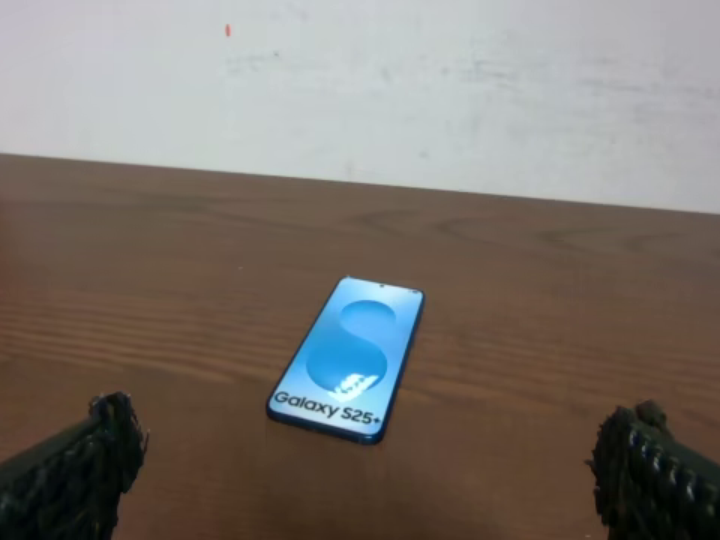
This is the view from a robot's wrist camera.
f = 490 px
How far back from the lens is the spot at x=491, y=254 (mm)? -> Its depth is about 482 mm.
How far back from the lens is the spot at x=297, y=272 (mm)? -> Its depth is about 436 mm.
How far back from the lens is the spot at x=201, y=309 (mm)? -> Its depth is about 386 mm.
How far back from the lens is the spot at x=164, y=435 (mm)? -> Its depth is about 285 mm.
How far back from the lens is the spot at x=174, y=338 (mm)? -> Its depth is about 356 mm.
How far back from the lens is the spot at x=174, y=149 (mm)? -> Its depth is about 608 mm.
